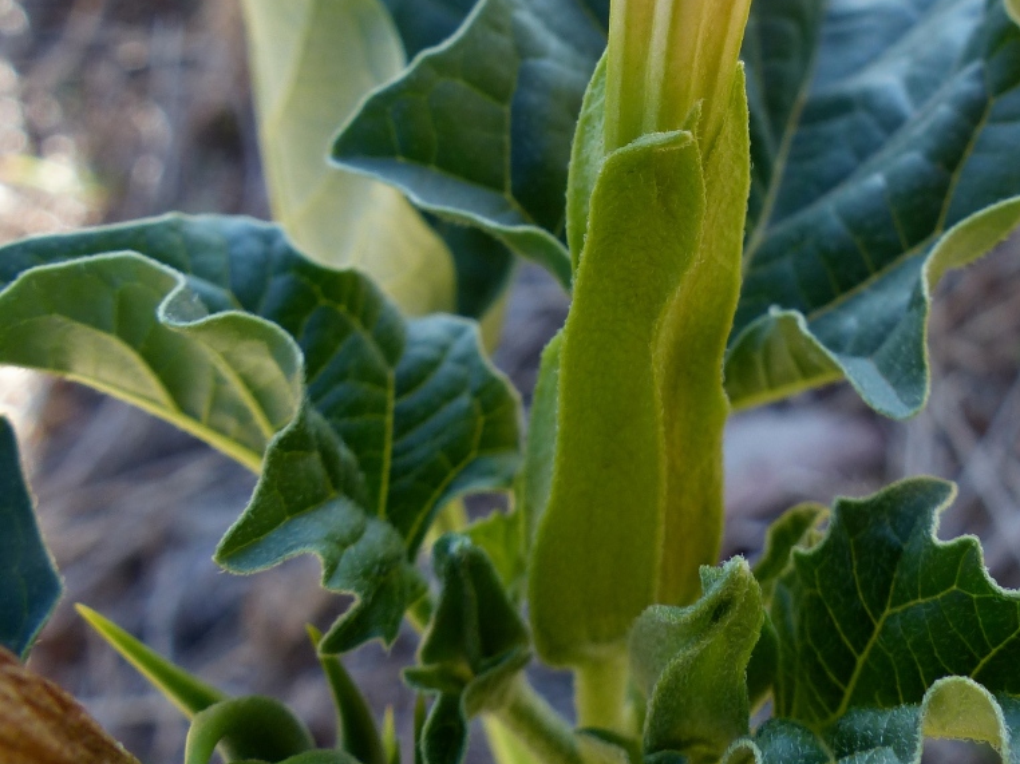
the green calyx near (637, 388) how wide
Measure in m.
0.010 meters.
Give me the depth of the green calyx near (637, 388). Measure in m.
0.129 meters.
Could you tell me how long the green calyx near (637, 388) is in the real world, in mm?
41 millimeters.
